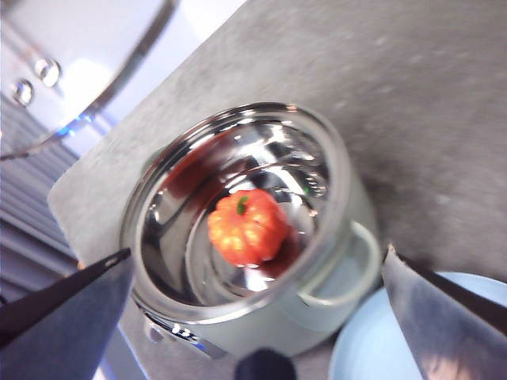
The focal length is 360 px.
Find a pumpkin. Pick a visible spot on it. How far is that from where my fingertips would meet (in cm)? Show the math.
Where the fingertips would meet: pixel (259, 257), depth: about 13.4 cm
Pumpkin: pixel (248, 228), depth: about 34.5 cm
Forward = object depth - fingertip depth = 34.5 - 13.4 = 21.1 cm
Right of the fingertips: about -1.1 cm
Down from the fingertips: about 1.2 cm
Total distance = sqrt(forward^2 + right^2 + down^2) = sqrt(21.1^2 + (-1.1)^2 + 1.2^2) = 21.2 cm
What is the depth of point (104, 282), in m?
0.09
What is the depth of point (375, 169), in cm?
44.5
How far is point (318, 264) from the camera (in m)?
0.27
